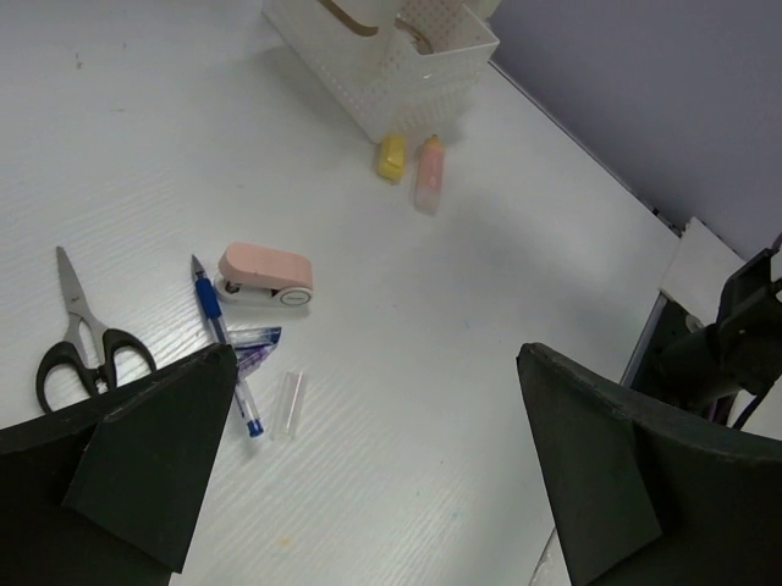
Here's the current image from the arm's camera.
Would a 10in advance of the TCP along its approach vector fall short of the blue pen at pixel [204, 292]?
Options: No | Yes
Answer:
No
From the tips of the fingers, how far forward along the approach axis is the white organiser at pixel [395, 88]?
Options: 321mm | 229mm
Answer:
321mm
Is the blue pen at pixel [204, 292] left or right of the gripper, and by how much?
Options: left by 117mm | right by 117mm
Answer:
left by 117mm
